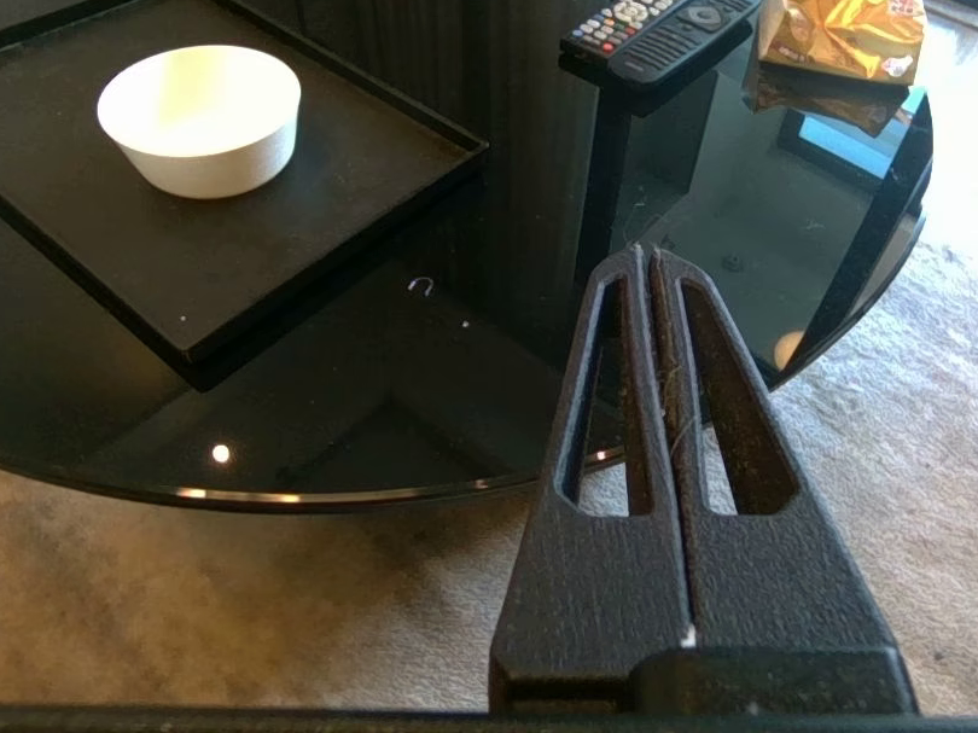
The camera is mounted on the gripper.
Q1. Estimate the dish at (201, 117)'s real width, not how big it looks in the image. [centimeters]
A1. 12.2 centimeters.

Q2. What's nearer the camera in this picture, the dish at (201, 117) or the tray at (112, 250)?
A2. The tray.

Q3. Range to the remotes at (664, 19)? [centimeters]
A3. 69.4 centimeters.

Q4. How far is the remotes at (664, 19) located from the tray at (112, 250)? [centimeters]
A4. 47.6 centimeters.

